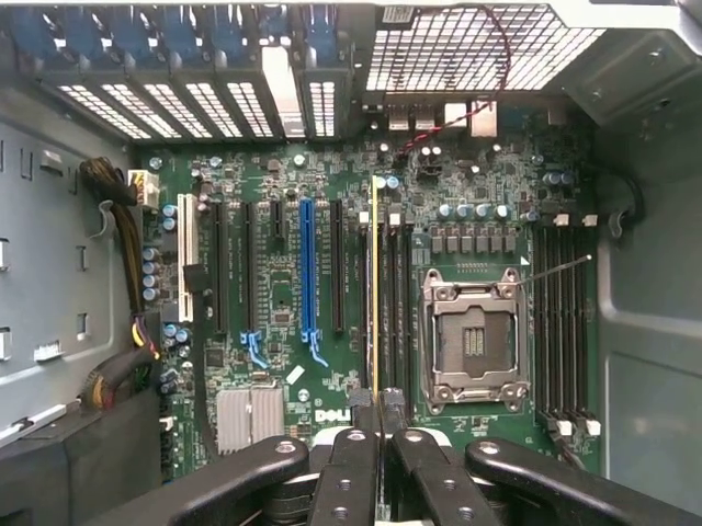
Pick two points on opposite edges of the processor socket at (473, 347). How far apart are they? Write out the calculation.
Physical size ≈ 8.4 cm
Opposite edges: (471, 282), (475, 401)
Size in pixels = sqrt((475 - 471)^2 + (401 - 282)^2) = 119 px
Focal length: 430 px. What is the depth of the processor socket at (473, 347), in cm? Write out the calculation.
Depth = focal length * physical size / size in pixels = 430 * 8.4 / 119 = 30.4 cm
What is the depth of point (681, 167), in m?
0.24
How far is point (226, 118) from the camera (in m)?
0.26
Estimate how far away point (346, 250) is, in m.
0.31
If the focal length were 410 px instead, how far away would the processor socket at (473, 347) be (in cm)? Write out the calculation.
Depth = focal length * physical size / size in pixels = 410 * 8.4 / 119 = 28.9 cm
